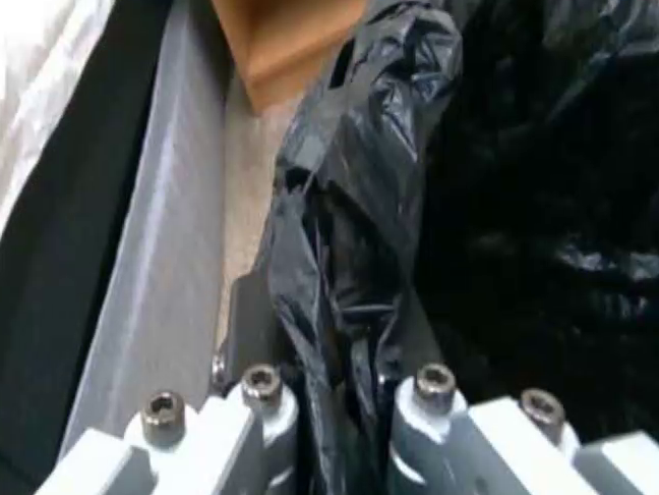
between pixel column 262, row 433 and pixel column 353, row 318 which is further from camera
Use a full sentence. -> Of the two, pixel column 262, row 433 and pixel column 353, row 318, the farther is pixel column 353, row 318.
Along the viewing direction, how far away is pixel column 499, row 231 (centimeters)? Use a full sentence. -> In camera coordinates, pixel column 499, row 231 has a depth of 20.9 centimeters.
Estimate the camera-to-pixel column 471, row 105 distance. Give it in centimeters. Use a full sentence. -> Pixel column 471, row 105 is at a depth of 17.9 centimeters.
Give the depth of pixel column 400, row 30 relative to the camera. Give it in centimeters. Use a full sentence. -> From the lens, pixel column 400, row 30 is about 14.3 centimeters away.
